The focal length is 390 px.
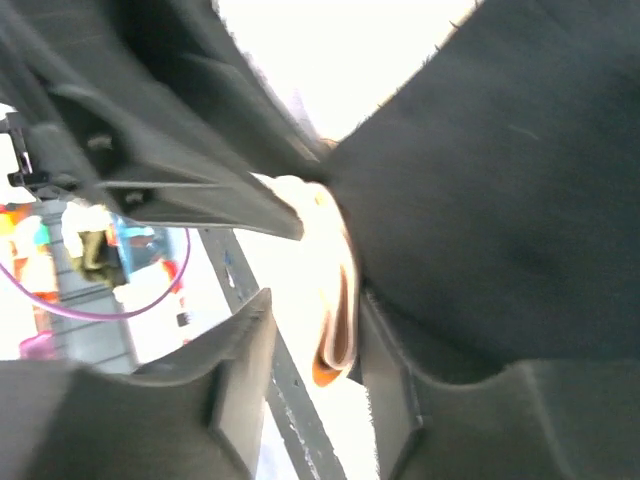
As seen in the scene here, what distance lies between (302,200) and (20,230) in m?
3.074

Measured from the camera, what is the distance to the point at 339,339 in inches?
5.72

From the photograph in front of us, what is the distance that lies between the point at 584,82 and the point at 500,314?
5.9 cm

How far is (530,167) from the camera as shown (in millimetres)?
89

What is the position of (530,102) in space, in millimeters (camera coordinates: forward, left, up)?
(85, -46, 31)

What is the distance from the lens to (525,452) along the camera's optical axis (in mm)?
34

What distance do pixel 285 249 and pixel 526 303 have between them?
155 millimetres

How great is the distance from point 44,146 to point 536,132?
160mm

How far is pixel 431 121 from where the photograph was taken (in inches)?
4.13

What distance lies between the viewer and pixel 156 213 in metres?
0.166

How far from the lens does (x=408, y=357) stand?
8.0cm

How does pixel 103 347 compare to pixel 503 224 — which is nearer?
pixel 503 224

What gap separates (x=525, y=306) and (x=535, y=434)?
0.075 meters

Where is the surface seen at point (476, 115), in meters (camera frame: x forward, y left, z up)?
(0.094, -0.038, 0.031)

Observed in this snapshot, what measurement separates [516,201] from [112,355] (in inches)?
110.52

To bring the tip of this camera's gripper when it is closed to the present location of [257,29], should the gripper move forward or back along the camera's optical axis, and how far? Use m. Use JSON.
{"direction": "forward", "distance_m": 0.046}

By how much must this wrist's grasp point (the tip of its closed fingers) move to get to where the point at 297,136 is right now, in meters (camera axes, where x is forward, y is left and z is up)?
(0.008, 0.008, 0.062)

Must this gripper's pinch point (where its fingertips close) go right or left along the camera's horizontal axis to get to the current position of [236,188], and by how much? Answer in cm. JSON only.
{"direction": "left", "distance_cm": 2.9}

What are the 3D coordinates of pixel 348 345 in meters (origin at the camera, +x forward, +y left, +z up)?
(0.147, -0.011, -0.038)

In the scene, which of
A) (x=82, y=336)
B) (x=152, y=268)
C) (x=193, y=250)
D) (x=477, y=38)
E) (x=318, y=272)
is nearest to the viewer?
(x=477, y=38)

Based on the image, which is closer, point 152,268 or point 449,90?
point 449,90

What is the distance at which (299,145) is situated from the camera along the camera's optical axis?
156mm

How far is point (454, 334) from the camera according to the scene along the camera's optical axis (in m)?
0.120

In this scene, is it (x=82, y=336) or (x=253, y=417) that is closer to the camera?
(x=253, y=417)

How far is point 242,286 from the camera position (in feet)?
1.144

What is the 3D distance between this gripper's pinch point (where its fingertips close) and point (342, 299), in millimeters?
14

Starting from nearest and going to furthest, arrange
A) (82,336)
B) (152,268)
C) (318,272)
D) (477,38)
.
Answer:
1. (477,38)
2. (318,272)
3. (152,268)
4. (82,336)
